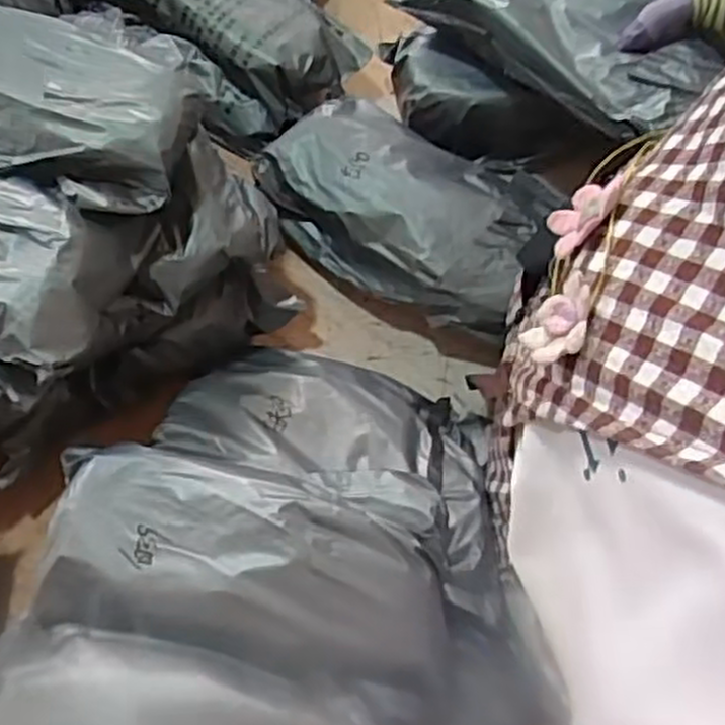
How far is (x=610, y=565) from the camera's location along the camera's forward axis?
0.304 meters

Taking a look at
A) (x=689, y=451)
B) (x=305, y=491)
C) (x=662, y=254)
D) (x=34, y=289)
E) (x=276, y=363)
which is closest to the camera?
(x=689, y=451)

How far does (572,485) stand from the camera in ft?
1.097

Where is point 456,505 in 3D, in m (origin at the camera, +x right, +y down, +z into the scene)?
(0.066, 0.100, 0.575)

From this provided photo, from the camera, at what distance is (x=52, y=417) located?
633mm

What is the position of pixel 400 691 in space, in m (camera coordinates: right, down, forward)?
(0.022, 0.197, 0.496)

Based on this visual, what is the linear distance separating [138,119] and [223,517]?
0.261m

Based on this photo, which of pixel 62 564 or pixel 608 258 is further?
pixel 62 564

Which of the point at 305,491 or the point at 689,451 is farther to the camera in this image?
the point at 305,491

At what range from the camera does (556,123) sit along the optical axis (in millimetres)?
688

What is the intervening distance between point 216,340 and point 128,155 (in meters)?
0.192

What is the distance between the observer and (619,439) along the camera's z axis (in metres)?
0.293

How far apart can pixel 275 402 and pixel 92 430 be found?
16.4cm

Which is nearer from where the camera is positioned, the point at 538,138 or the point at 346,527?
the point at 346,527

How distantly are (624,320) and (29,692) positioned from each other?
1.314 ft

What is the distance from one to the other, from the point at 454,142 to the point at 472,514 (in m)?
0.329

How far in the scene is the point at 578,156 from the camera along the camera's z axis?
0.720 m

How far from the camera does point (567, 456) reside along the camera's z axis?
0.337 m

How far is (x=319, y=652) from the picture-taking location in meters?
0.495

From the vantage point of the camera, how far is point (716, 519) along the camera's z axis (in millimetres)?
245

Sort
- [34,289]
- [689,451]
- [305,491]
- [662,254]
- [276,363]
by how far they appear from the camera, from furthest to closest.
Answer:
[276,363], [305,491], [34,289], [662,254], [689,451]

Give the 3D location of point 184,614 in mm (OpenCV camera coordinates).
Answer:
(-110, 155, 501)

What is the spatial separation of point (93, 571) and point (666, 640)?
36.0cm
